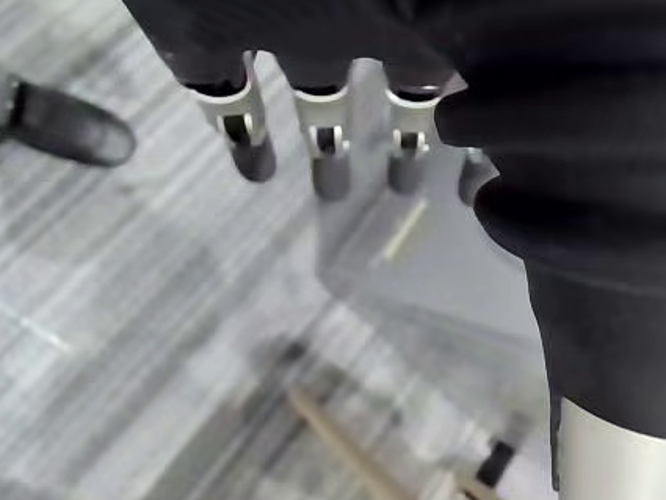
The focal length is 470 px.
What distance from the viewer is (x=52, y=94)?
53.2cm

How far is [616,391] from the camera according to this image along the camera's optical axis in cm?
5.8

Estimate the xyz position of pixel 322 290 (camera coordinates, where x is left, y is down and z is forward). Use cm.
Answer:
(1.5, 6.1, 69.9)

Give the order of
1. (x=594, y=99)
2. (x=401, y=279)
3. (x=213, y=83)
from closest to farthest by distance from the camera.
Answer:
(x=594, y=99) < (x=213, y=83) < (x=401, y=279)

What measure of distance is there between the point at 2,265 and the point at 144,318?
0.152 metres

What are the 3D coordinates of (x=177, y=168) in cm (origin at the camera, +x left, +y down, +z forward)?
(18.9, -9.9, 61.0)

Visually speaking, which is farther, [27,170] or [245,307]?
[245,307]

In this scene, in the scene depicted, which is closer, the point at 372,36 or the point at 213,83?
the point at 372,36

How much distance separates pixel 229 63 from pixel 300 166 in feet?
1.849

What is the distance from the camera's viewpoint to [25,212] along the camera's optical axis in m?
0.553

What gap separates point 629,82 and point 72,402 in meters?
0.656

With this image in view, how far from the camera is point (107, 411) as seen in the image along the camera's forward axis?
593 millimetres

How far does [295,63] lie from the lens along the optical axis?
0.352ft

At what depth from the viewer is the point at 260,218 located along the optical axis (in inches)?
25.78

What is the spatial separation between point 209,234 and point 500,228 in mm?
592

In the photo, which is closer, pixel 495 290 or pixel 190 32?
pixel 190 32

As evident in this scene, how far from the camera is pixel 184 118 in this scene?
23.97 inches

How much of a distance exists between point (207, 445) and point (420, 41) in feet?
2.183

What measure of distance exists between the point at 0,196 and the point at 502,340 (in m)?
0.534

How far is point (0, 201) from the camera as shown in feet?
1.784

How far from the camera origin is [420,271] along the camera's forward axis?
50.3cm

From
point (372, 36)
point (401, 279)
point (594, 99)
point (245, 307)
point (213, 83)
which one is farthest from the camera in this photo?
point (245, 307)

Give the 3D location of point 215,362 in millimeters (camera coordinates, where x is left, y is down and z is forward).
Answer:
(155, 152, 643)
